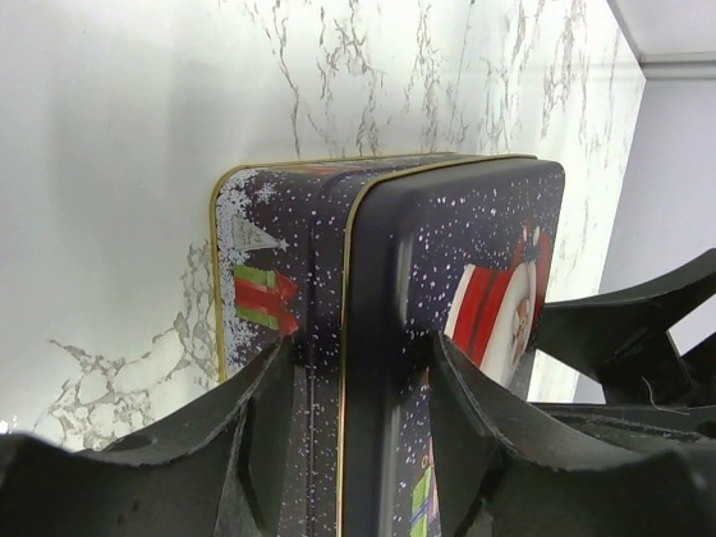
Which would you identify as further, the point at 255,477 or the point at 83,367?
the point at 83,367

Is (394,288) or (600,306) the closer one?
(394,288)

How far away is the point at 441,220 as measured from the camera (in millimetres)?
140

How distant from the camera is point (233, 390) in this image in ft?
0.326

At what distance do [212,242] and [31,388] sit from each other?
2.55 inches

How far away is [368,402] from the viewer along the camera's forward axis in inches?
5.32

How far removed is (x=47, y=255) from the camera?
0.125m

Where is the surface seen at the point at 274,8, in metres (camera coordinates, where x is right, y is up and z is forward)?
(-0.027, 0.085, 0.165)

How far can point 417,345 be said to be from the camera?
14.1cm

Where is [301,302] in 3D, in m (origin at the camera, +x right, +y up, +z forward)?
(-0.016, -0.010, 0.142)

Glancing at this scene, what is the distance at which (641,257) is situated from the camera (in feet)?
2.312

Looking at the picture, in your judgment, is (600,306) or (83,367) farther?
(600,306)

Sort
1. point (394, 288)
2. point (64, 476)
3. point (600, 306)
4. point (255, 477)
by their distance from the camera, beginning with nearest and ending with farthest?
point (64, 476)
point (255, 477)
point (394, 288)
point (600, 306)

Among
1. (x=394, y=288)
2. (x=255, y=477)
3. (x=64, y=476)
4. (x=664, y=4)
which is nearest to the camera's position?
(x=64, y=476)

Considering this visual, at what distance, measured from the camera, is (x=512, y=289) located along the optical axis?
0.207m

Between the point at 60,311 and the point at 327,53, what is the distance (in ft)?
0.417

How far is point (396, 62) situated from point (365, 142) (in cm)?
4.0

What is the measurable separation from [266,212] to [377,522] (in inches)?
3.77

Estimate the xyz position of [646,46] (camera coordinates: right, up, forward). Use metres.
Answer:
(0.368, 0.283, 0.637)

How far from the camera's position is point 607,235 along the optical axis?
680 millimetres

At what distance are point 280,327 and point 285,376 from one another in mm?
43

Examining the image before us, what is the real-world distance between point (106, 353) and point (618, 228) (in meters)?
0.735

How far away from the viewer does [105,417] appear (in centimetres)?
14.6
